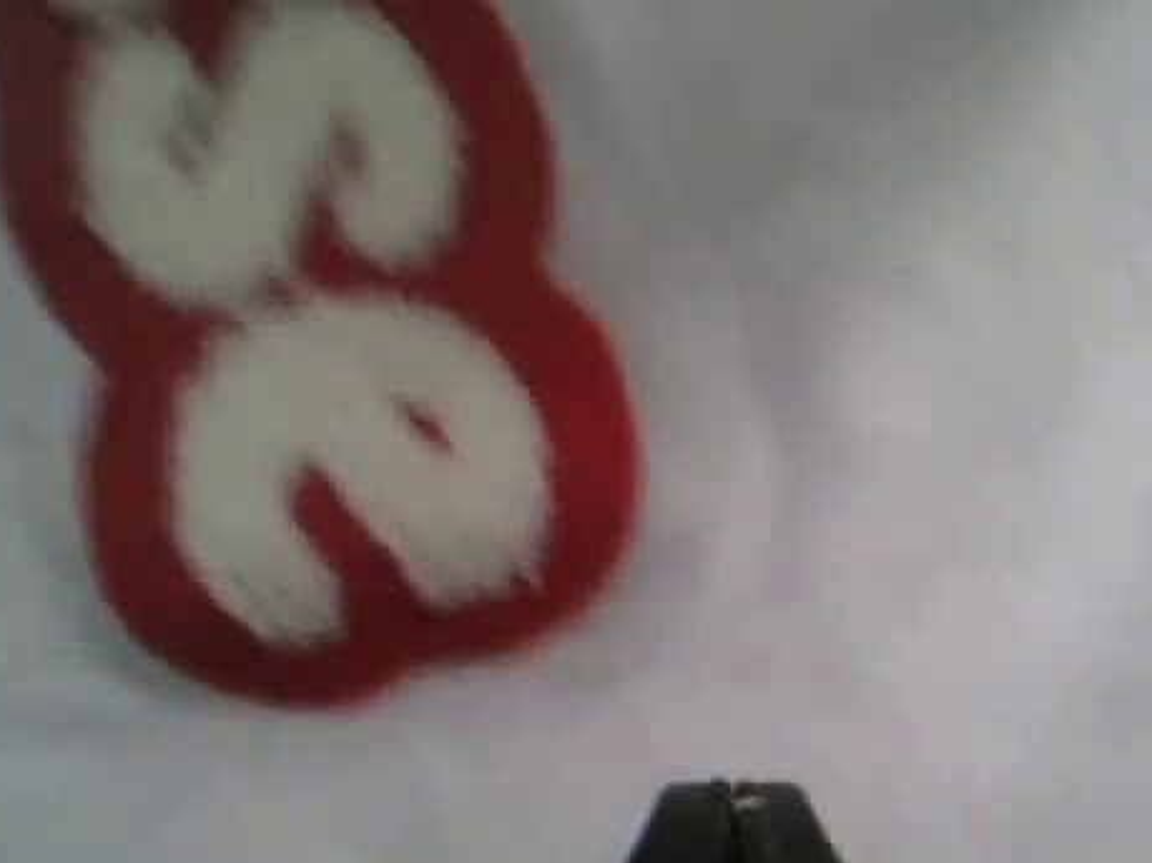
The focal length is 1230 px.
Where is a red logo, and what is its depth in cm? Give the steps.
Pixel: (365, 457)
Opposite edges: (96, 364), (542, 246)
Size in the image = √((542 - 96)² + (364 - 246)²) = 461 px
Physical size ≈ 5.5 cm
Distance from the camera = focal length · physical size / size in the image = 1230 · 5.5 / 461 = 14.7 cm
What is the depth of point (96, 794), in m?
0.146
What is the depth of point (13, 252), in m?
0.149
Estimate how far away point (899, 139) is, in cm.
17.4
